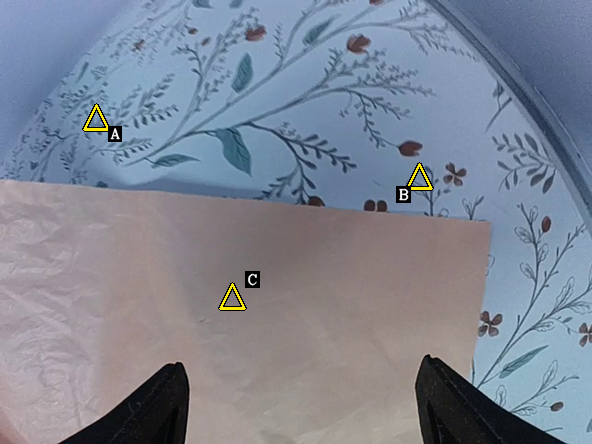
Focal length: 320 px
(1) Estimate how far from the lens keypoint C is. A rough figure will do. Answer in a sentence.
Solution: By my estimate, keypoint C is 17 cm from the camera.
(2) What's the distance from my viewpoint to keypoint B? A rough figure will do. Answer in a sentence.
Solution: The depth of keypoint B is 15 cm.
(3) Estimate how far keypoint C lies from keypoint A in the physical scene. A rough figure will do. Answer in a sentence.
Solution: The 3D distance between keypoint A and keypoint C comes to 21 cm.
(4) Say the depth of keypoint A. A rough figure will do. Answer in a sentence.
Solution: Looking through the camera, keypoint A is about 23 cm away.
